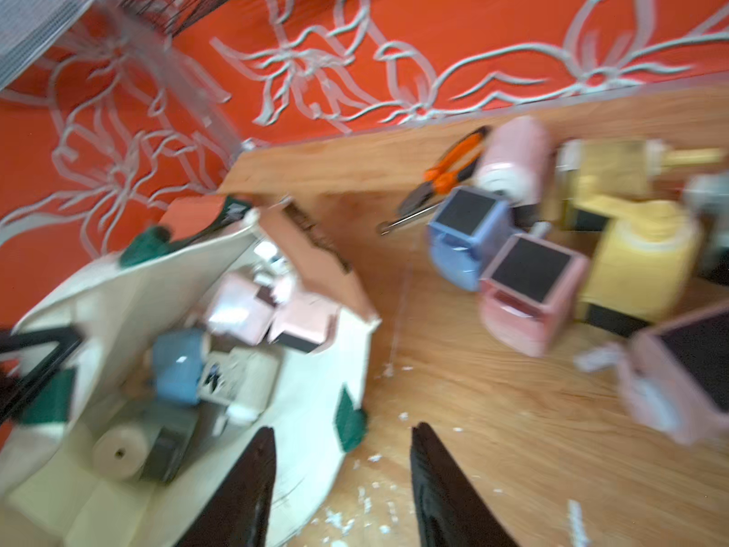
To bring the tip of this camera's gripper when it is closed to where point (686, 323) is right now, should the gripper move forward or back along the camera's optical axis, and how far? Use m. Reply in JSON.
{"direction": "forward", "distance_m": 0.096}

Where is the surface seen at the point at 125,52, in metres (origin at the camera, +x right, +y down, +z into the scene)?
(-0.480, -0.414, 0.576)

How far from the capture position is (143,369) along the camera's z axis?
37.0cm

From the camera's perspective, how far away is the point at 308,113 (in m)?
0.64

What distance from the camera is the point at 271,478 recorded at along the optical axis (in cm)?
8.9

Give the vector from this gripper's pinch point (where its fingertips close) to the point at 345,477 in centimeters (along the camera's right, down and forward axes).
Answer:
(-1.4, 13.7, 20.6)

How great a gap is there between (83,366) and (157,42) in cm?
69.6

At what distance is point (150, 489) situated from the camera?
312 mm

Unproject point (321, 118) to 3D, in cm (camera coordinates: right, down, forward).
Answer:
(-9.3, -30.7, 63.9)

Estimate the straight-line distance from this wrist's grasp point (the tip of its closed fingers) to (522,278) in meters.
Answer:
0.20

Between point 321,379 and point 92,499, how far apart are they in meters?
0.23

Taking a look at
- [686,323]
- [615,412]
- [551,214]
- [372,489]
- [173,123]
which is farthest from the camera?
[173,123]

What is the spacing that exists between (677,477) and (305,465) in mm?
278

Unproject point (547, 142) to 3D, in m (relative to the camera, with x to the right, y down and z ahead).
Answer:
(0.172, -0.115, 0.298)

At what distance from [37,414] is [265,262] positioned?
0.792 feet

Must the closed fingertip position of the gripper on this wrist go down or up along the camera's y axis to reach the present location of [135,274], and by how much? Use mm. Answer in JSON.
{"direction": "up", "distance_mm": 48}

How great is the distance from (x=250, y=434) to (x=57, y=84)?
65.4 cm

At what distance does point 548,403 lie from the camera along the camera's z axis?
263 mm

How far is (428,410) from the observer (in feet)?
0.98

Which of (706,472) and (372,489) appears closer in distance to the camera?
(706,472)

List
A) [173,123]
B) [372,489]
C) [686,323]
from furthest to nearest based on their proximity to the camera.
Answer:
[173,123]
[372,489]
[686,323]

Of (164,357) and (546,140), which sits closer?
(546,140)

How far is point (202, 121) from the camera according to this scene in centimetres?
72.8

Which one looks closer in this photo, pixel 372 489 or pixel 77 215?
pixel 372 489

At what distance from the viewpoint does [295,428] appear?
324 millimetres

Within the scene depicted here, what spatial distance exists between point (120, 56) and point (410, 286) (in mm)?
711

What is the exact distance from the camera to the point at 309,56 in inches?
20.88
